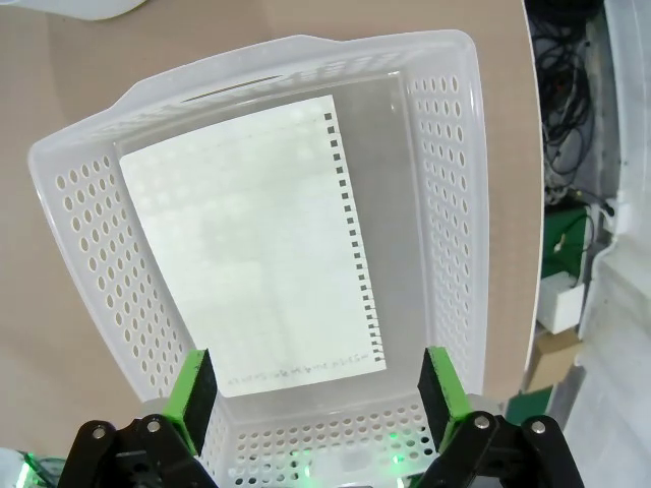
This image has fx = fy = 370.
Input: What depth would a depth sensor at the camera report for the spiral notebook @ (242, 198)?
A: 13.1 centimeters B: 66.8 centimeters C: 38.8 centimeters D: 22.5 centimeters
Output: D
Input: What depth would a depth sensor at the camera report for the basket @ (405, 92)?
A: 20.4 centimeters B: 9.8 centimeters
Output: A
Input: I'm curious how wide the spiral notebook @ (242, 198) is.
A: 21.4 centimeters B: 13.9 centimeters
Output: B
